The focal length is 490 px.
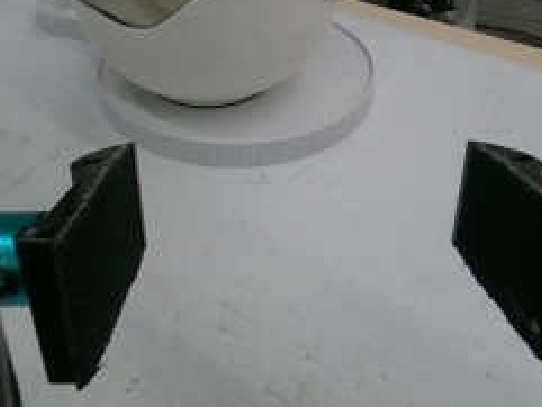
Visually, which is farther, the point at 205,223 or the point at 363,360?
the point at 205,223

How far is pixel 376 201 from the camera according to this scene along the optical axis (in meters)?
0.24

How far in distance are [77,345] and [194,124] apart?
0.18m

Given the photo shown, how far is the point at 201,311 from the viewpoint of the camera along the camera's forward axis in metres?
0.19

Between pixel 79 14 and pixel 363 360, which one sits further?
pixel 79 14

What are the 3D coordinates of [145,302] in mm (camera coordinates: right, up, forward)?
(-50, -39, 191)

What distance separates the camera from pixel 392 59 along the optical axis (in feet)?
1.11

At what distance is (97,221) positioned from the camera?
8.9 cm

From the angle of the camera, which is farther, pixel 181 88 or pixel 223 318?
pixel 181 88

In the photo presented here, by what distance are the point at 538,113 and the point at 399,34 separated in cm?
11.7

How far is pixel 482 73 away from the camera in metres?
0.33

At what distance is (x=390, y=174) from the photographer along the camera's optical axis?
25.3 centimetres

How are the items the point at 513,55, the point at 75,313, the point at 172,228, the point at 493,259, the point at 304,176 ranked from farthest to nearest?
the point at 513,55, the point at 304,176, the point at 172,228, the point at 493,259, the point at 75,313

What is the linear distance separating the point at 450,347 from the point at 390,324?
0.02 meters

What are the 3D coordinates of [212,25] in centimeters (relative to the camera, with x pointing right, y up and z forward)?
(-2.4, 7.4, 20.1)

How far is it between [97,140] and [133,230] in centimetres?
16.6

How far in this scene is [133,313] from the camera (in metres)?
0.19

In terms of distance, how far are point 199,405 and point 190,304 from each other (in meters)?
0.04

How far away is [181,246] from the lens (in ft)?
0.70

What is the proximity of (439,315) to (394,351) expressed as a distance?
0.03 m

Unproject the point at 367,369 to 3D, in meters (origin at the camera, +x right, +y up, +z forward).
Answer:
(0.035, -0.060, 0.176)

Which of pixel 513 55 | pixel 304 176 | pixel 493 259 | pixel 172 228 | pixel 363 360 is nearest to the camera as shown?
pixel 493 259

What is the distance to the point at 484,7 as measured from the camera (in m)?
1.92
